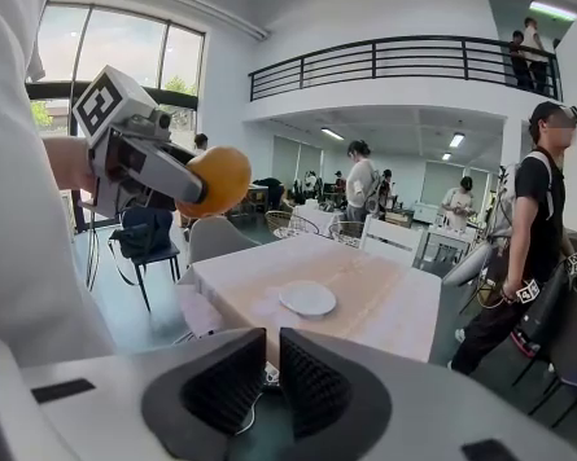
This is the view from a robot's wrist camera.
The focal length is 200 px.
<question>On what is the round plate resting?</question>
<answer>The plate is resting on the table.</answer>
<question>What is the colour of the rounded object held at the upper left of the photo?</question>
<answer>Orange-yellow</answer>
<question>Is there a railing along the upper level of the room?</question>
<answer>Yes, there is.</answer>
<question>nearer the camera? the food at (217, 181) or the point at (104, 282)</question>
<answer>The food at (217, 181).</answer>
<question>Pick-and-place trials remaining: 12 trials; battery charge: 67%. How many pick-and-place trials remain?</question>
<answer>There are 12 trials remaining.</answer>
